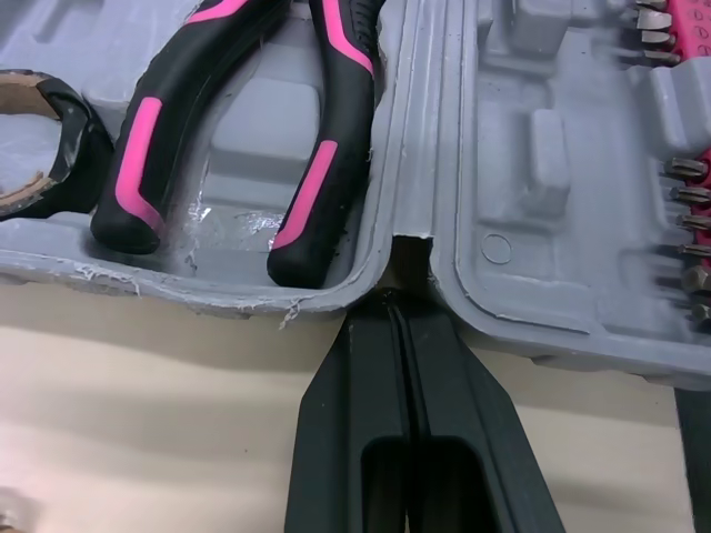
### I want to know how far the surface at (339, 305) is from the camera. In centimetres, please.
Depth: 7.8cm.

### Compute the depth of the surface at (633, 274) in camera coordinates. In centimetres, please.
Roughly 9.8cm from the viewpoint.

### Tell me the distance from the camera to the surface at (254, 113). In centimetres, please.
Depth: 11.2cm.

